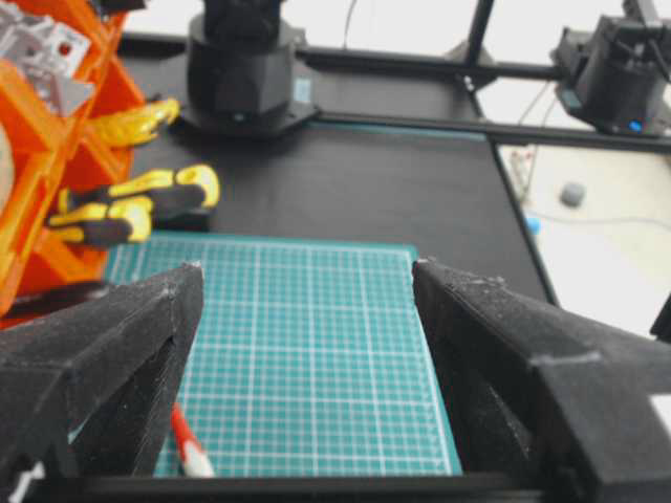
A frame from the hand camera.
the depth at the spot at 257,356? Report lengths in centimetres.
54.1
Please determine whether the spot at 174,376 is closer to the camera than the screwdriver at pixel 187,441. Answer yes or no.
yes
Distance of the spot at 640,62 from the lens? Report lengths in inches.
37.7
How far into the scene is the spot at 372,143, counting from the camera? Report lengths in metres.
0.893
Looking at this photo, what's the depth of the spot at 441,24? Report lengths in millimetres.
2542
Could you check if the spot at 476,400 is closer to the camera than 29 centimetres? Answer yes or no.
yes
